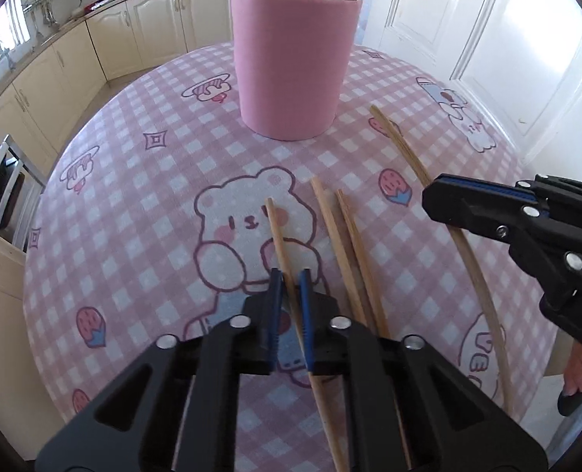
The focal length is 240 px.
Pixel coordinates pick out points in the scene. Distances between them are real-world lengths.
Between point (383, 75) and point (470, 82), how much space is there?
294mm

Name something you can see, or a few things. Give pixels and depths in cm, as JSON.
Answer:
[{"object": "flat chopstick", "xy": [279, 234], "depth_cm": 13.5}]

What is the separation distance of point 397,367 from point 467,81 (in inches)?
21.56

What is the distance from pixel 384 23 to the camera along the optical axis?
45.5 cm

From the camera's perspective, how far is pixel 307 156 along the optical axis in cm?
16.2

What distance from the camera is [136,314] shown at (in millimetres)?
112

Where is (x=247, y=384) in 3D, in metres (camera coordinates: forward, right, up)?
(0.104, -0.022, -0.077)

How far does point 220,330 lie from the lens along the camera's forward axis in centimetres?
7.3

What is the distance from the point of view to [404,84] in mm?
220

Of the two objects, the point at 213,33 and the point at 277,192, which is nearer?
the point at 277,192

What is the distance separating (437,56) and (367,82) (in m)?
0.373

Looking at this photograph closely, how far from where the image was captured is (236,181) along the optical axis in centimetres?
15.0

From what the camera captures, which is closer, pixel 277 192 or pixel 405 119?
pixel 277 192

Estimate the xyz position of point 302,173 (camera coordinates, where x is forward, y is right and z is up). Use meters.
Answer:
(0.156, 0.008, 0.042)

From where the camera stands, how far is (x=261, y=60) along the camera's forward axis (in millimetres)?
109

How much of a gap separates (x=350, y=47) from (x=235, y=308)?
168mm

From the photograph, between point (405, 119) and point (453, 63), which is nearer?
point (405, 119)

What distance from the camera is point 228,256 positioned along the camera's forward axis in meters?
0.131
